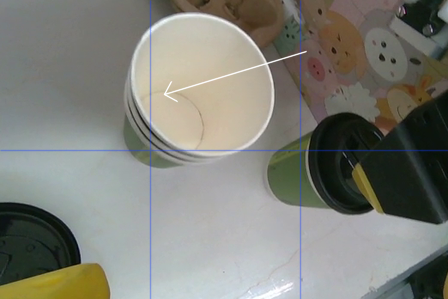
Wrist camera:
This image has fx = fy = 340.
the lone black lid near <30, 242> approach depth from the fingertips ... 11 centimetres
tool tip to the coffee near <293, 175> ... 21 centimetres
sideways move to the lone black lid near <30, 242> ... 17 centimetres left
